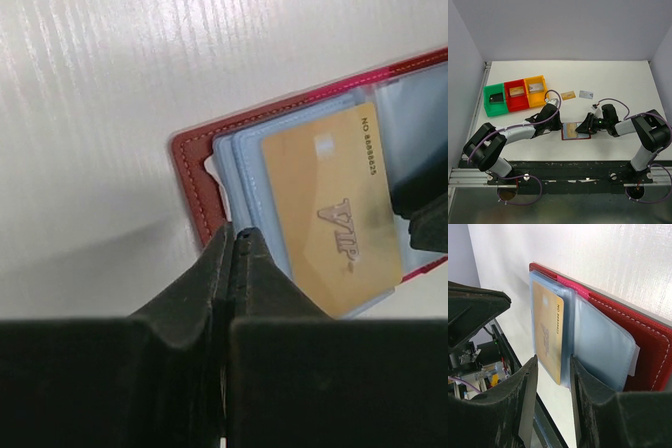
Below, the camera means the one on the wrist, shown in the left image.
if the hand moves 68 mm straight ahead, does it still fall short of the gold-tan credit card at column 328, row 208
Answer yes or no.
no
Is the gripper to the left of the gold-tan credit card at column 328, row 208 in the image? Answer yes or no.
yes
